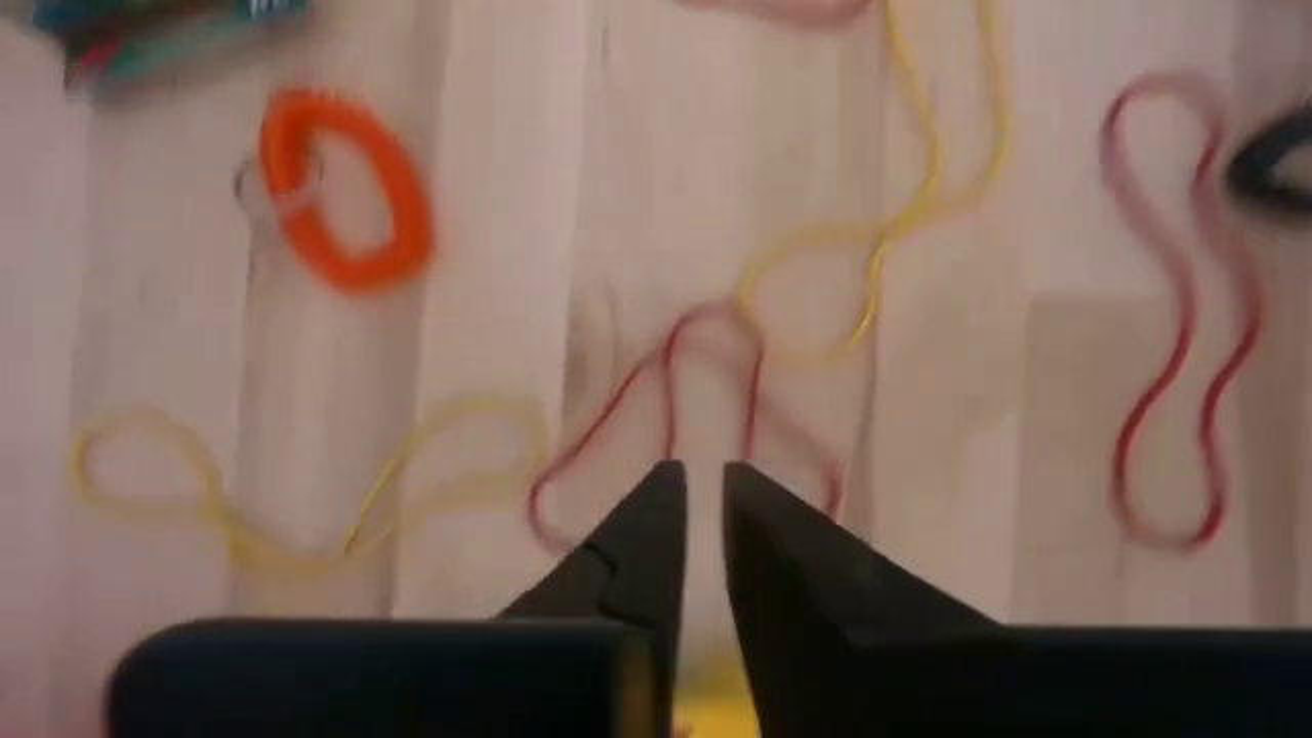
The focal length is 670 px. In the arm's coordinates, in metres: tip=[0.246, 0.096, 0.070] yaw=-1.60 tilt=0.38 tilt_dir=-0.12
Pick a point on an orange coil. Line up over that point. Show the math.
Orange coil: pixel (345, 187)
Spot straight below the gripper: (677, 439)
Offset right in the image ≈ -0.096 m
Offset up in the image ≈ 0.073 m
Image right, in the arm's axes = (cos(yaw), sin(yaw)) = (cos(-1.60), sin(-1.60)) = (-0.029, -1.000)
Image up, in the arm's axes = (-sin(yaw), cos(yaw)) = (1.000, -0.029)
Move = offset right × image right + offset up × image up = -0.096 × (-0.029, -1.000) + 0.073 × (1.000, -0.029) = (0.076, 0.094) m
New position = tip + move = (0.246, 0.096) + (0.076, 0.094) = (0.322, 0.190) m
Length of the move = √(0.076² + 0.094²) = 0.121 m
Lined up to begin with (within 0.02 m)? 0.121 ≥ 0.02, so no
